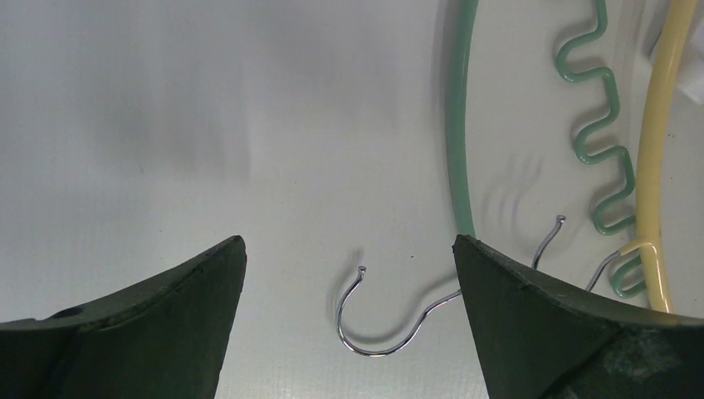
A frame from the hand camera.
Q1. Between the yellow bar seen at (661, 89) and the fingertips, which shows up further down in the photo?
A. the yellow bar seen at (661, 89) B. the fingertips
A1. B. the fingertips

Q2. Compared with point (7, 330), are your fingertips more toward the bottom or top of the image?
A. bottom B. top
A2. B. top

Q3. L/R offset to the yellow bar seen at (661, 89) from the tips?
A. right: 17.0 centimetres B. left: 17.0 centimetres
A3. A. right: 17.0 centimetres

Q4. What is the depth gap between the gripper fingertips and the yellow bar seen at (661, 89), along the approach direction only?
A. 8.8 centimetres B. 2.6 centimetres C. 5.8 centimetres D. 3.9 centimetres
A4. A. 8.8 centimetres

